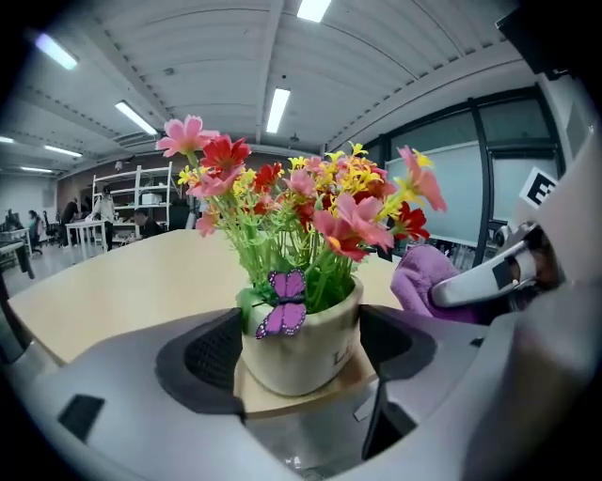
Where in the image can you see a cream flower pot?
[304,346]

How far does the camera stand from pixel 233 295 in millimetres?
241

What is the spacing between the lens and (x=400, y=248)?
6.584ft
